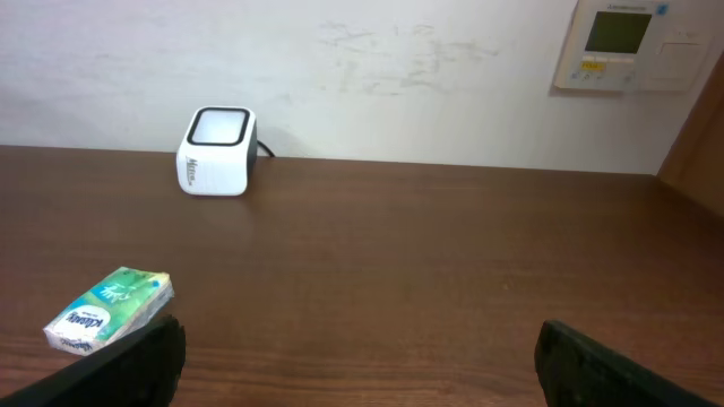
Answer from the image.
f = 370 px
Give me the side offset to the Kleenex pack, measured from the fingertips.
Left by 18.5 centimetres
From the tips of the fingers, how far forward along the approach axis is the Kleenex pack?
About 15.1 centimetres
